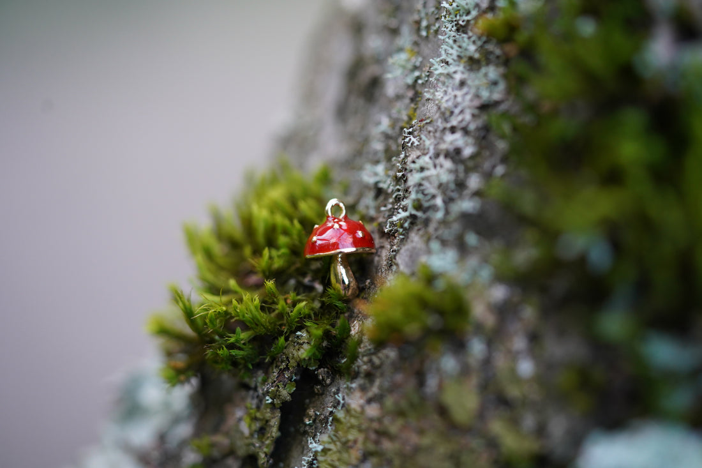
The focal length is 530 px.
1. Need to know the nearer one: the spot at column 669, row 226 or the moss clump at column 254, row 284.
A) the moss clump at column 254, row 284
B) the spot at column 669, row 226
B)
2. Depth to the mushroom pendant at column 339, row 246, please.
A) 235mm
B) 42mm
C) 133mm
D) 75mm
D)
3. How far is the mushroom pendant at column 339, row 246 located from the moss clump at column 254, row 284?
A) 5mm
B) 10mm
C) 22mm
C)
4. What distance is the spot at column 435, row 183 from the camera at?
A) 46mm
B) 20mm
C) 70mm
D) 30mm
C)
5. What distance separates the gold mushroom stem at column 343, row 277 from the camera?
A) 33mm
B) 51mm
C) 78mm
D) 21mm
C)
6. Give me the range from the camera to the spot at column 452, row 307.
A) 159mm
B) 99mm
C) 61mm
C)
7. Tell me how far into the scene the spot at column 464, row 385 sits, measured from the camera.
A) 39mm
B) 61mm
B)
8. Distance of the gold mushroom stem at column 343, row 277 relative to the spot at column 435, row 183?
20mm
